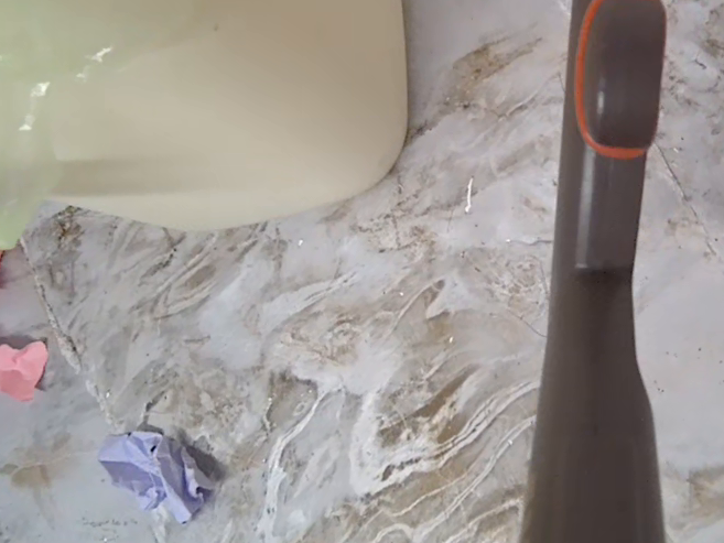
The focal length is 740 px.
<question>Tell me the distance from the viewpoint to the spot at pixel (45, 475). Answer in centimetres.</question>
<answer>54.6 cm.</answer>
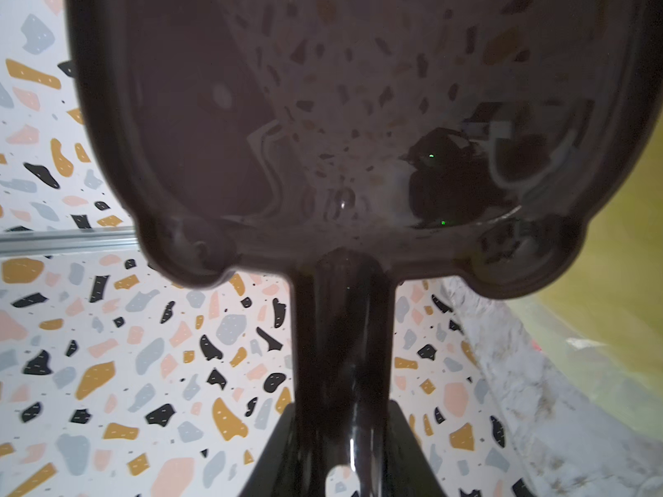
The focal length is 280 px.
<question>Tell me the distance from the viewpoint to the spot at pixel (138, 276). Answer in centimetres.</question>
<answer>57.0 cm.</answer>
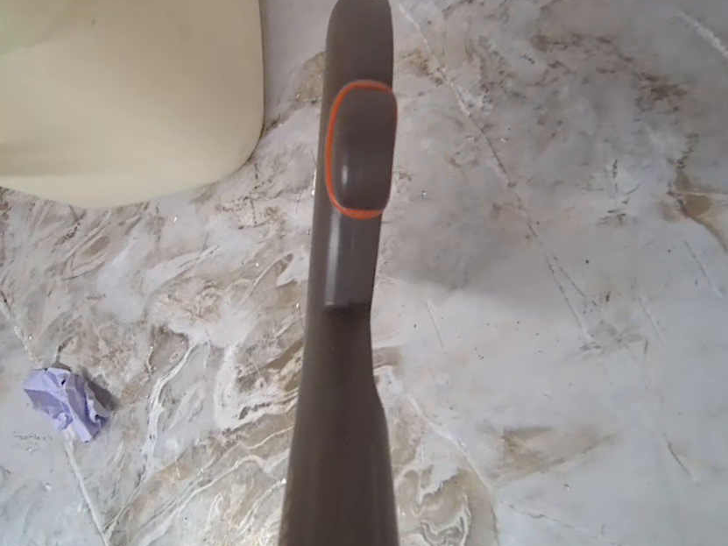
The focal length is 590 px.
<question>Tell me the distance from the viewpoint to the spot at pixel (477, 93). Answer in centimetres.</question>
<answer>36.0 cm.</answer>
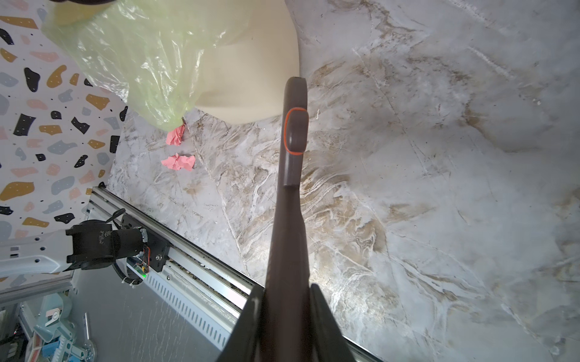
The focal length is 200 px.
<question>Tell me the distance from the viewpoint to the spot at pixel (181, 228). Answer in centimetres.</question>
<answer>47.4 cm.</answer>
